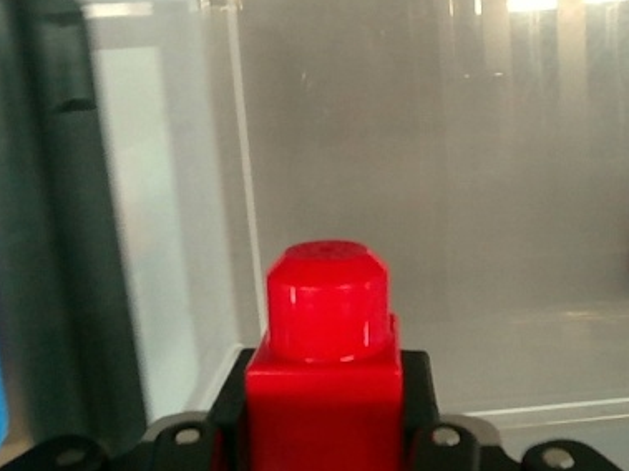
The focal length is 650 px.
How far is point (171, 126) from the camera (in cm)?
33.7
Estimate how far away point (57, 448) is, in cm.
11.1
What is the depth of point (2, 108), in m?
0.160
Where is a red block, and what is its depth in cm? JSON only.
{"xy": [324, 378], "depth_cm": 12.8}
